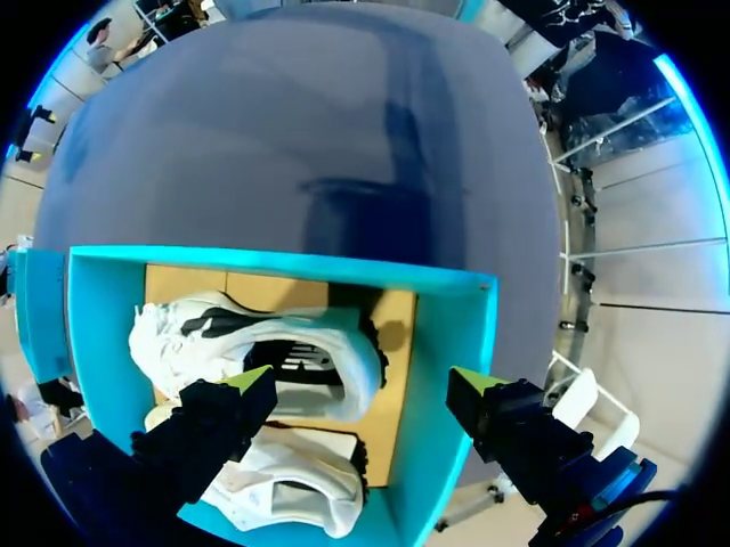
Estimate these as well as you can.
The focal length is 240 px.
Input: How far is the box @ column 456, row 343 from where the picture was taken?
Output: Looking through the camera, the box @ column 456, row 343 is about 15.1 cm away.
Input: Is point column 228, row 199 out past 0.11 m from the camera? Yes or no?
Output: Yes.
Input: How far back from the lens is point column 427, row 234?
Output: Seen from the camera, point column 427, row 234 lies at a depth of 26.2 cm.
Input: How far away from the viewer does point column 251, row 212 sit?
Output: The distance from the camera to point column 251, row 212 is 25.0 cm.
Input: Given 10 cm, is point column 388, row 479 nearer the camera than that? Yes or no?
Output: No.
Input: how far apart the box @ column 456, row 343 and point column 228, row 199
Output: The 3D distance between the box @ column 456, row 343 and point column 228, row 199 comes to 28.2 cm.
